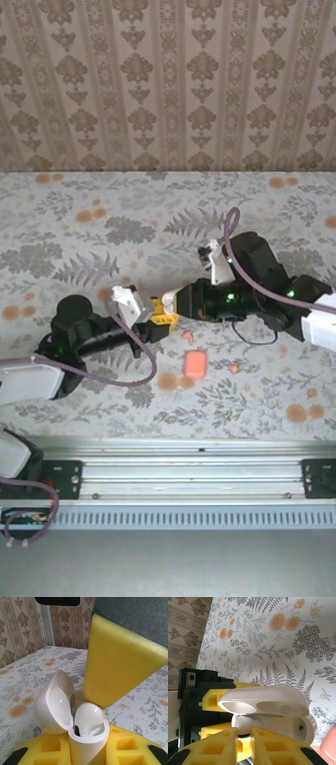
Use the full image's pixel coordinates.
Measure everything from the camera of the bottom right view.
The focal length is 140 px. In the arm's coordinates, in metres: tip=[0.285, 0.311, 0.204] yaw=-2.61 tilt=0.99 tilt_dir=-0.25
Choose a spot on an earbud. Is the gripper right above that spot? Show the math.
Earbud: at (244, 723)
Going straight down, the gripper lands at: (247, 732)
Gap right in the image ≈ -0.003 m
Gap up in the image ≈ 0.006 m
Image right, in the arm's axes = (cos(yaw), sin(yaw)) = (cos(-2.61), sin(-2.61)) = (-0.862, -0.507)
Image up, in the arm's axes = (-sin(yaw), cos(yaw)) = (0.507, -0.862)
Move = gap right × image right + gap up × image up = -0.003 × (-0.862, -0.507) + 0.006 × (0.507, -0.862) = (0.006, -0.004) m
Target = tip + move = (0.285, 0.311) + (0.006, -0.004) = (0.291, 0.307) m
Length of the move = √(0.006² + (-0.004)²) = 0.007 m
Lined up (within 0.02 m)? 0.007 < 0.02, so yes
